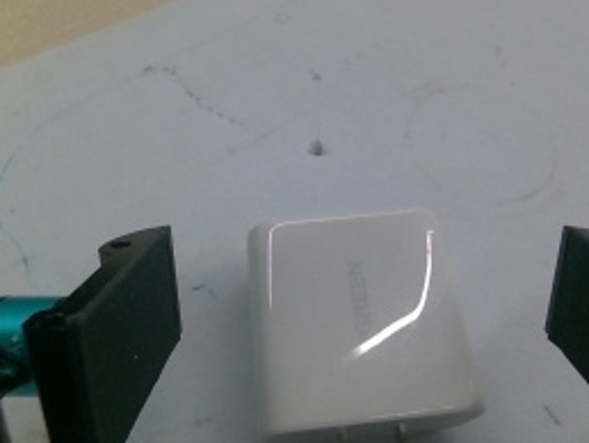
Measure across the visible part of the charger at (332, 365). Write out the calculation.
Physical size ≈ 4.3 cm
Opposite edges: (258, 372), (468, 354)
Apparent size = √((468 - 258)² + (372 - 354)²) = 211 px
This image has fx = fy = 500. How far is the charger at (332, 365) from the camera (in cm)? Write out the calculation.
Distance from the camera = focal length × physical size / apparent size = 500 × 4.3 / 211 = 10.2 cm
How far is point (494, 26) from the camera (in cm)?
19.4
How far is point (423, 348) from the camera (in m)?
0.103
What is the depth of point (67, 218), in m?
0.148
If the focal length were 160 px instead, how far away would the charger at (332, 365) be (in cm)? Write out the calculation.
Distance from the camera = focal length × physical size / apparent size = 160 × 4.3 / 211 = 3.3 cm
